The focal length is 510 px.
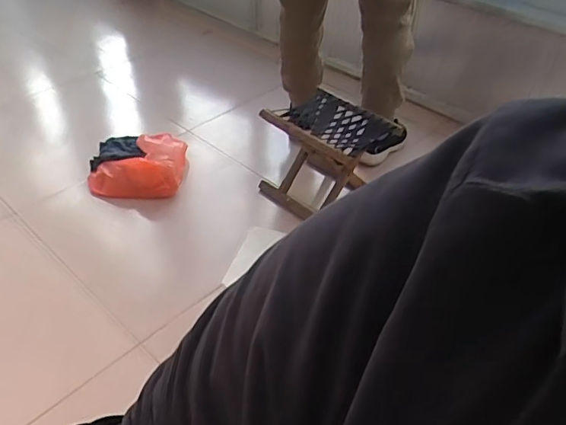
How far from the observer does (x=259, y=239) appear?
1278 millimetres

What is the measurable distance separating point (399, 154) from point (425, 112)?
51.9 cm

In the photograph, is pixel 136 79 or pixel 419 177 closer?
pixel 419 177

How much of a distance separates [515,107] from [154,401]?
0.973 ft

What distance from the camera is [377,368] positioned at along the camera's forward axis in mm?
184

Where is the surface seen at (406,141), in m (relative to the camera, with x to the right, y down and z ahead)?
(0.452, -0.260, 1.853)

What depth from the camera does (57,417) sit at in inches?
39.60

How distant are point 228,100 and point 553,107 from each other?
2.170m

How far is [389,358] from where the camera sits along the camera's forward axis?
0.599ft

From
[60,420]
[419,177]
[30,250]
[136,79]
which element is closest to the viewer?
[419,177]

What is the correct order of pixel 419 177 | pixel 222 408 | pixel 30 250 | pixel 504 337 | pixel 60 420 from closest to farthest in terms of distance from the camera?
pixel 504 337 → pixel 419 177 → pixel 222 408 → pixel 60 420 → pixel 30 250

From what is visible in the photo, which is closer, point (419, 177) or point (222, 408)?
point (419, 177)

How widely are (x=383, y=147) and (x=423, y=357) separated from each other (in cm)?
166.6

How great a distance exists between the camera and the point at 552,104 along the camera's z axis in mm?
211

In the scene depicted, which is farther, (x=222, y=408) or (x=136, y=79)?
(x=136, y=79)

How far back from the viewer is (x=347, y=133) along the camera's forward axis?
140.4 cm

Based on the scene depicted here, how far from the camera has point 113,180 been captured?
156.3 centimetres

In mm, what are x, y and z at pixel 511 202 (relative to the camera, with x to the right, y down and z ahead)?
(80, -4, 177)

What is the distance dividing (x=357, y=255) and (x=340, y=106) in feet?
4.456

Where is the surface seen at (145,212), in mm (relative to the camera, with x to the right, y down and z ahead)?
(-438, 1, 1618)

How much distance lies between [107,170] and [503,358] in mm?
1555

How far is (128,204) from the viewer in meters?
1.595

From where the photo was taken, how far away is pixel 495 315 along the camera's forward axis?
170mm
